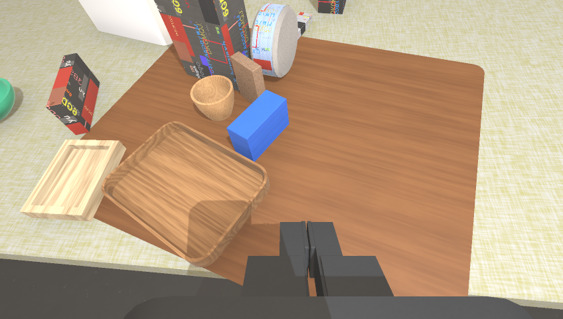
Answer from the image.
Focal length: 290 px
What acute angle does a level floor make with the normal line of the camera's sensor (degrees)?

55

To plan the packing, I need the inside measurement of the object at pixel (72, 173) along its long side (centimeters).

7.7

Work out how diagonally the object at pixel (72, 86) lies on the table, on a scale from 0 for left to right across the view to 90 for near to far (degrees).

77

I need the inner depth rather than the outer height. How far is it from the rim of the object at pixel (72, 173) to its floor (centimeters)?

0.8

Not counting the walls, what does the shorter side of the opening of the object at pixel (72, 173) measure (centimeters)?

5.4

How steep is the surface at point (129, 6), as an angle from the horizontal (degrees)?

90

